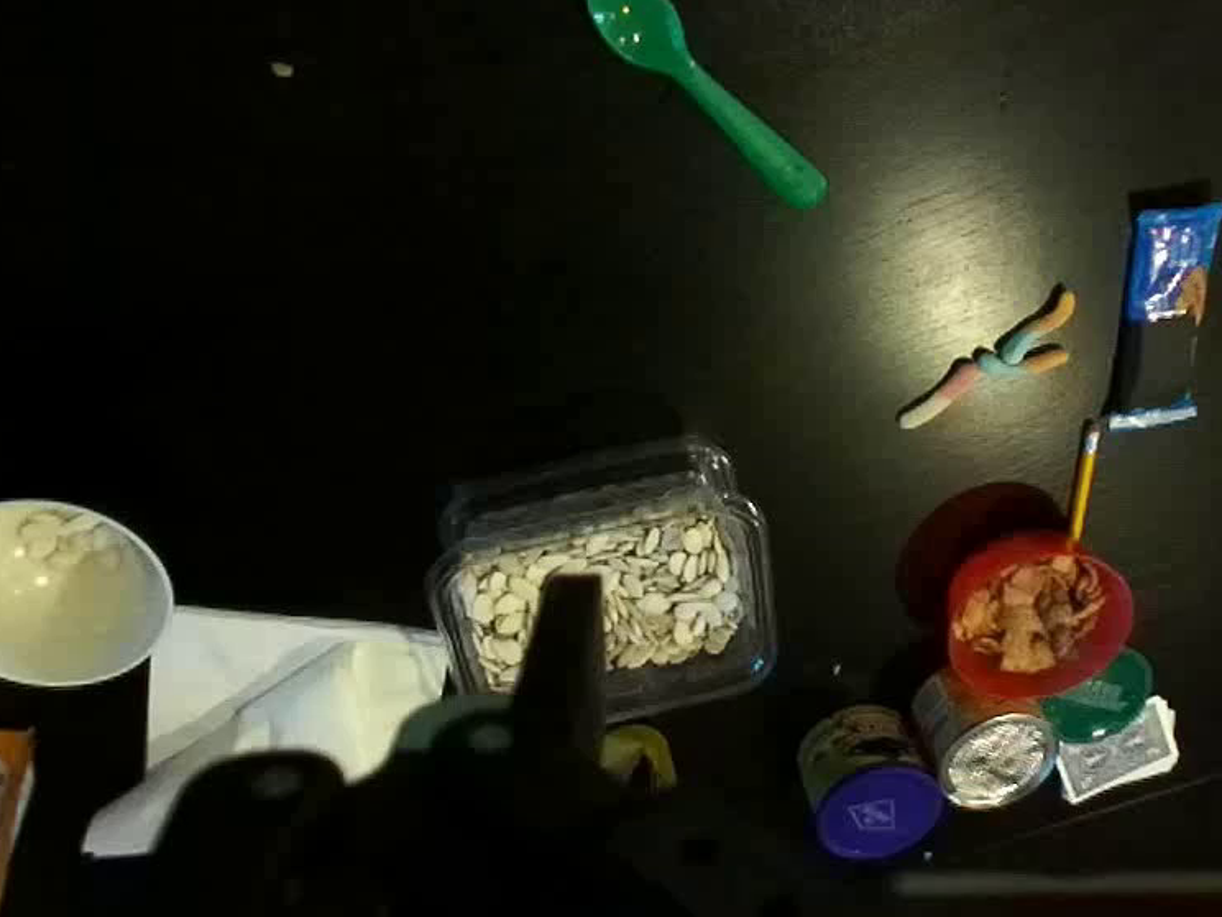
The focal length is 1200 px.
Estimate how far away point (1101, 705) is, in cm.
83.8
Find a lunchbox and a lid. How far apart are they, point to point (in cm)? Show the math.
Lunchbox: at (666, 602), depth ~ 69.8 cm
Lid: at (577, 485), depth ~ 68.1 cm
Offset in the image plane ~ 8.4 cm
Depth offset = 69.8 - 68.1 = 1.7 cm
Total distance = sqrt(offset in the image plane**2 + depth offset**2) = sqrt(8.4**2 + 1.7**2) = 8.6 cm
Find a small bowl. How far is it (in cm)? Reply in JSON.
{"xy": [41, 592], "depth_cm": 63.3}
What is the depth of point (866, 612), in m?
0.79
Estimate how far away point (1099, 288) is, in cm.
69.0
